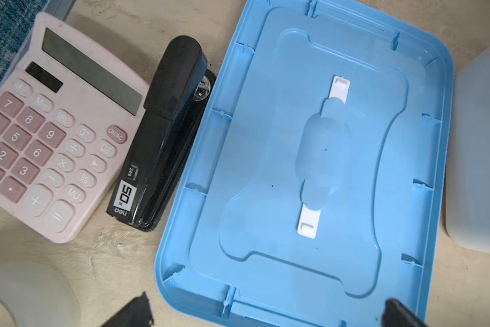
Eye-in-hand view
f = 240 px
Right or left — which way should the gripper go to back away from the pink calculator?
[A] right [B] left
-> A
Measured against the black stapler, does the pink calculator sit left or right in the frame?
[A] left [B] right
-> A
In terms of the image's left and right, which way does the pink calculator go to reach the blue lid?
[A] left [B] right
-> B
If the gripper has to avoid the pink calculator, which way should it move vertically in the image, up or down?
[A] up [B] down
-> B
